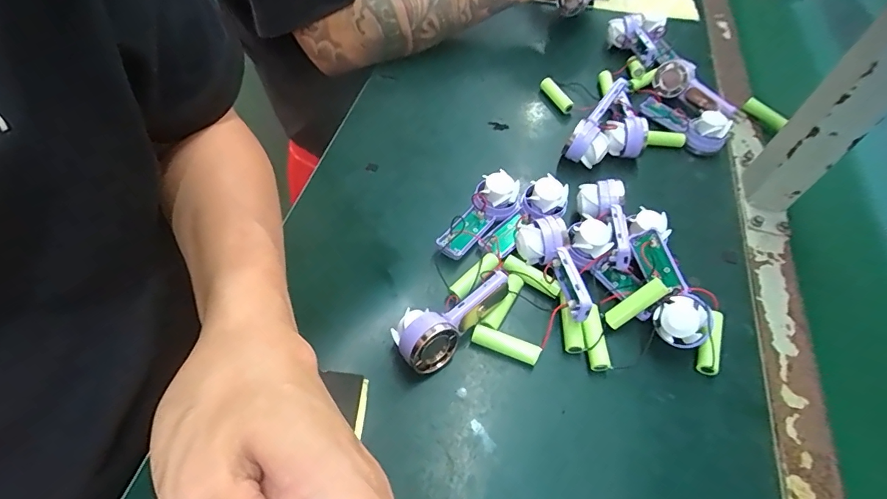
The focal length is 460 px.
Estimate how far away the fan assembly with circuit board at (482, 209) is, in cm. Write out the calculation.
Edge pixels: (511, 176), (451, 259)
Real span ~ 8.8 cm
Span in pixels = sqrt((511 - 451)**2 + (259 - 176)**2) = 102 px
Distance = focal length * real span / span in pixels = 460 * 8.8 / 102 = 39.7 cm
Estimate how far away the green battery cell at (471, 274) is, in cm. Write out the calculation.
Edge pixels: (453, 294), (496, 255)
Real span ~ 4.6 cm
Span in pixels = sqrt((496 - 453)**2 + (294 - 255)**2) = 58 px
Distance = focal length * real span / span in pixels = 460 * 4.6 / 58 = 36.5 cm
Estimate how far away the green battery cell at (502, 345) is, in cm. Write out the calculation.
Edge pixels: (473, 331), (539, 357)
Real span ~ 5.3 cm
Span in pixels = sqrt((539 - 473)**2 + (357 - 331)**2) = 71 px
Distance = focal length * real span / span in pixels = 460 * 5.3 / 71 = 34.3 cm
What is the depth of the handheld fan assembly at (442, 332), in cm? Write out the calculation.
Edge pixels: (500, 270), (413, 370)
Real span ~ 9.8 cm
Span in pixels = sqrt((500 - 413)**2 + (370 - 270)**2) = 133 px
Distance = focal length * real span / span in pixels = 460 * 9.8 / 133 = 33.9 cm
